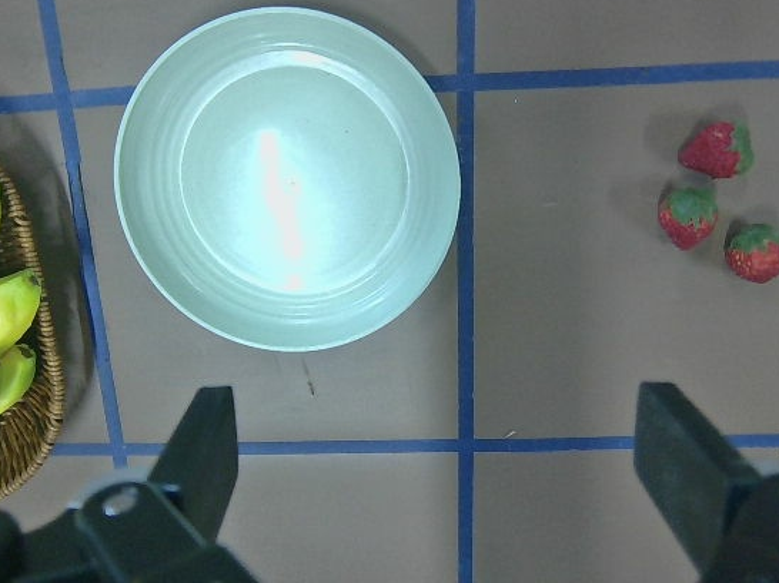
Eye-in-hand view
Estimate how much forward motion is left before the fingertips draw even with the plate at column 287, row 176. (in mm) 241 mm
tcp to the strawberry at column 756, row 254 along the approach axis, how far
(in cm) 22.2 cm
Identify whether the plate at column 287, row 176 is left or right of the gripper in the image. left
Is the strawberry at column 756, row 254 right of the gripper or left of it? right
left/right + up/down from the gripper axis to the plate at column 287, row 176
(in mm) left by 75 mm, up by 26 mm
